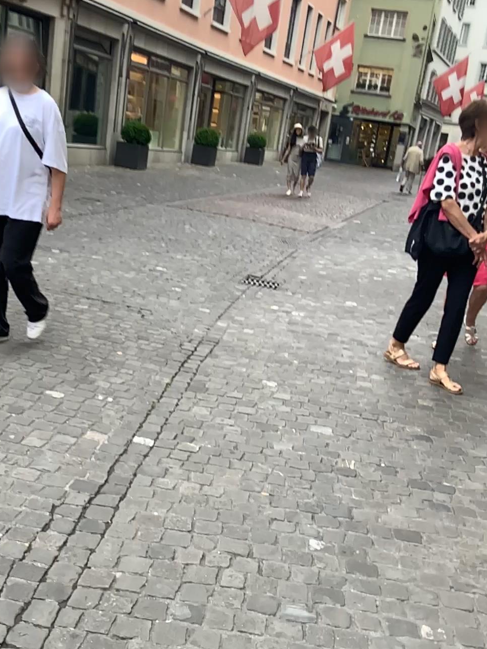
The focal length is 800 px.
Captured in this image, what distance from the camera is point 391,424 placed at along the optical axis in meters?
4.13

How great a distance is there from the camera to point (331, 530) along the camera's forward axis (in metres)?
2.87

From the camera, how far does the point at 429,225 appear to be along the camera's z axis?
4.99 metres

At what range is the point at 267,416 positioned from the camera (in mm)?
4008

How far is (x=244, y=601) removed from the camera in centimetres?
234

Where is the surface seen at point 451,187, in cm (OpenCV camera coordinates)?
(125, -82, 491)

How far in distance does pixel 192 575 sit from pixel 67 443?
1.08 meters

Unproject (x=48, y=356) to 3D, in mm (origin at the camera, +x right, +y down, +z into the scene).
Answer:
(-1086, 181, 4416)

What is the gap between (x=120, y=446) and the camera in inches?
133

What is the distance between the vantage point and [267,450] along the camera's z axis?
3565 mm

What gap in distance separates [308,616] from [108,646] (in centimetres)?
60

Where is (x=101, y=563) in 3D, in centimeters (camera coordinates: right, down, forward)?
(-44, 75, 244)

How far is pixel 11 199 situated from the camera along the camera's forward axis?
4.23 metres

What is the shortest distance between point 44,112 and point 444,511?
2.79 m

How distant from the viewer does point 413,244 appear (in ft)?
16.6

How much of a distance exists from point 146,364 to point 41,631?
2.60 metres
